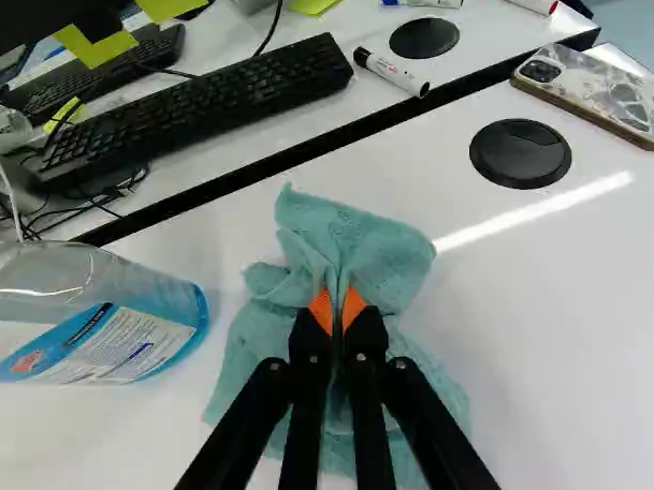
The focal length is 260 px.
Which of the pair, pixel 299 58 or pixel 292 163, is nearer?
pixel 292 163

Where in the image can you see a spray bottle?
(95, 315)

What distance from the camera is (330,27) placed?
40.8cm

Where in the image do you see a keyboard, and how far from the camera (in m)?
(198, 107), 0.338 m

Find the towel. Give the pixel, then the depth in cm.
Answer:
(358,247), 16.8 cm

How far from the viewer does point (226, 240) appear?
282 millimetres

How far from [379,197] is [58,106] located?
58.7 centimetres

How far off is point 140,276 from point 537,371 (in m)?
0.292

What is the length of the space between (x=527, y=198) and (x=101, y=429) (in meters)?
0.439

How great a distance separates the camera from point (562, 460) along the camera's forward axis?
0.490 ft

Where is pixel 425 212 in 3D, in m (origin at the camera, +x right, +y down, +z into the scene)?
(0.096, -0.031, 0.247)

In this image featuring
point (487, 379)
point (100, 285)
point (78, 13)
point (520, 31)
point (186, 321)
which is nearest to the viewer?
point (100, 285)

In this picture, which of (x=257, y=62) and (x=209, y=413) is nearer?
(x=209, y=413)

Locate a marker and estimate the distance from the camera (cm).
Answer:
[390, 73], 31.4 cm

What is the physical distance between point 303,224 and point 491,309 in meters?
0.163

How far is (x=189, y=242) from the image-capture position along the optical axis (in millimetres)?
291

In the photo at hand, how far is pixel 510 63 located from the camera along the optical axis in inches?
12.05

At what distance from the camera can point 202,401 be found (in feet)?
0.701

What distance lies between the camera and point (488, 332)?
192 mm

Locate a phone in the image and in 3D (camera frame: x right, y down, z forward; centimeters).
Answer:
(599, 93), at (27.9, -15.5, 24.9)

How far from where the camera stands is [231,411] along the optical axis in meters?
0.100

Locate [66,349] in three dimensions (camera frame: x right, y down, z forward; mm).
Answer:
(-152, 61, 147)
